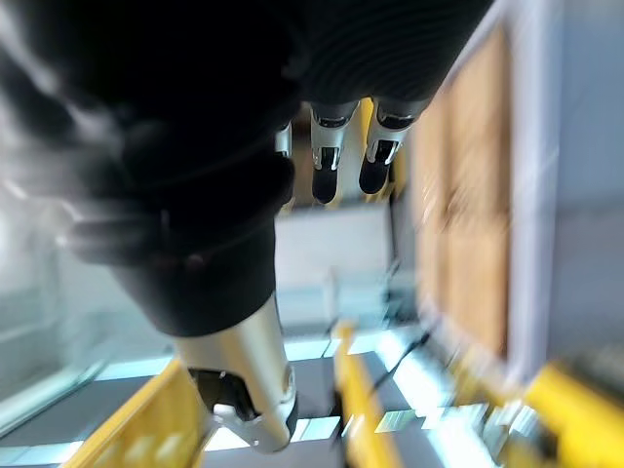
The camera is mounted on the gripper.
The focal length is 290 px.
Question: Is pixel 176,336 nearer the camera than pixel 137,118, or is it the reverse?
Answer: pixel 137,118

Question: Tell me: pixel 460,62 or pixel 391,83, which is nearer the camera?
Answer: pixel 391,83

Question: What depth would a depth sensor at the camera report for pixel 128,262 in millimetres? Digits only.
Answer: 63

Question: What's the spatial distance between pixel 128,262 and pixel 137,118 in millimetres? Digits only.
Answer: 32

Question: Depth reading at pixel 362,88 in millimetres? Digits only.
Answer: 75

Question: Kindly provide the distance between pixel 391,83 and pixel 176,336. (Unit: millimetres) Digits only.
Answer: 87

